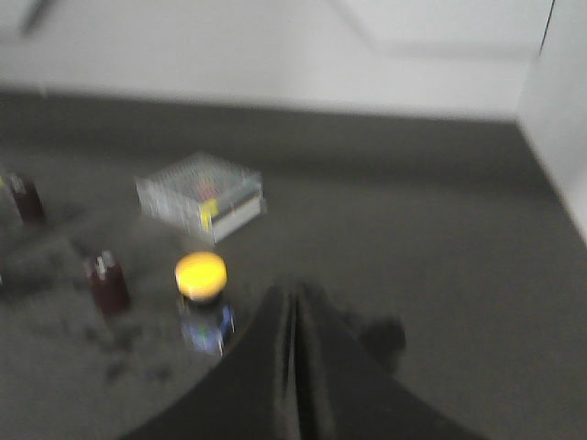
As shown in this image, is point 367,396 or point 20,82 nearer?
point 367,396

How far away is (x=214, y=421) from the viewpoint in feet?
0.20

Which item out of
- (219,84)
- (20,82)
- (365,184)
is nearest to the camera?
(365,184)

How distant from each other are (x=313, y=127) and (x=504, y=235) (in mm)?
389

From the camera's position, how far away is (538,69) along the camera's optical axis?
754 mm

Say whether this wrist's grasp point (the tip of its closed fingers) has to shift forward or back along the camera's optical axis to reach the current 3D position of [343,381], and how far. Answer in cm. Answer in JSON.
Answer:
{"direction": "back", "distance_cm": 4.6}

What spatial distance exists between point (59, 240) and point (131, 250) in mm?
90

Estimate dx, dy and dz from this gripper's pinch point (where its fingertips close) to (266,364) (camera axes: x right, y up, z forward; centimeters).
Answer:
(-0.5, 0.2, -4.1)

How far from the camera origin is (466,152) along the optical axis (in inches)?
28.22

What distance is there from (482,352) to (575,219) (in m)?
0.27

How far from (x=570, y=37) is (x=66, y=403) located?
73.5 cm

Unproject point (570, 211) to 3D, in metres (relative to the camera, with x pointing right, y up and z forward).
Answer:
(0.345, -0.008, 0.567)

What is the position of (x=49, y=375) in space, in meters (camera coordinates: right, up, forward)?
(-0.194, -0.136, 0.365)

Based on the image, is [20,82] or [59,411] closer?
[59,411]

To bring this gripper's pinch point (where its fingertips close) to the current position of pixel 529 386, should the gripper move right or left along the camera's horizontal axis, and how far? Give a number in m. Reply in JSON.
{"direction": "right", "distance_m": 0.185}

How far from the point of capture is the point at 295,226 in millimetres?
540

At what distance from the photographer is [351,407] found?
0.217 feet

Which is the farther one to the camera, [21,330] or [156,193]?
[156,193]

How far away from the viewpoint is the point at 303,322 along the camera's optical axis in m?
0.10

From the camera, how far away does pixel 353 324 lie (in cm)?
40.9

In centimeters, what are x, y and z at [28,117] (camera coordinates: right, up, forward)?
(-48.9, 16.2, 85.2)

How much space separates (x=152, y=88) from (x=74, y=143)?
27.0 centimetres

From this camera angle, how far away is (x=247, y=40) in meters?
0.87

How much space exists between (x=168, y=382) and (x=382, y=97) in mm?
677

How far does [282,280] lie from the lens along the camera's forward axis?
45.9 centimetres

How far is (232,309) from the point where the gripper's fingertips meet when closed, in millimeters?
318

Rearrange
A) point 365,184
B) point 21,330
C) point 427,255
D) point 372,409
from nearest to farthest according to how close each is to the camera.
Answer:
point 372,409
point 21,330
point 427,255
point 365,184
